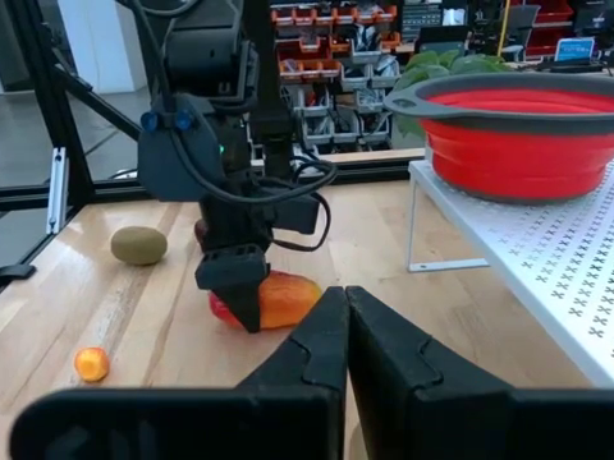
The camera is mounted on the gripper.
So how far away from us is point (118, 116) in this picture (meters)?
0.683 meters.
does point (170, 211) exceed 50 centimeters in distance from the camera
Yes.
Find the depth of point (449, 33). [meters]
2.168 meters.
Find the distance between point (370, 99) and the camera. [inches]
91.1 inches.
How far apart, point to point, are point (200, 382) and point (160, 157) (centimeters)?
20.4 centimeters.
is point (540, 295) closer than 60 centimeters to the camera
Yes.
